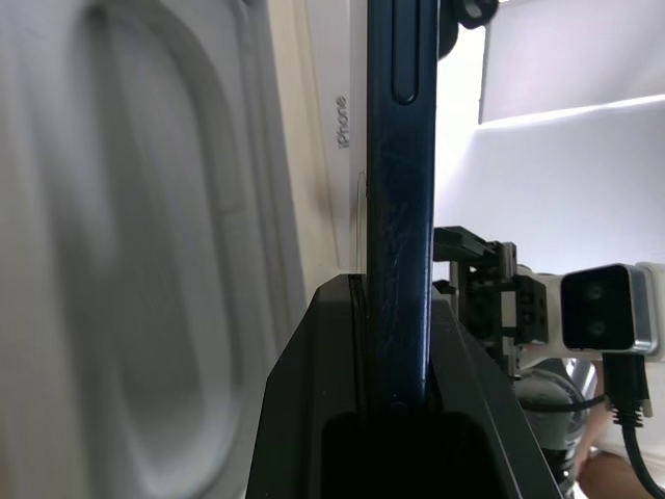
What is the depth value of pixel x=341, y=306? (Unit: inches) 3.0
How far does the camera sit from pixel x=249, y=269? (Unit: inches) 7.0
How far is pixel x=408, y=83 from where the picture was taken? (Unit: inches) 2.4
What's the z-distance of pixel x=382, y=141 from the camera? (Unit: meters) 0.061
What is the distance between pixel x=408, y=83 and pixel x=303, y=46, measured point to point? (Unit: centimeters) 25.3
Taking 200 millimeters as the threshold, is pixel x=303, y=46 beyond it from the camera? Yes
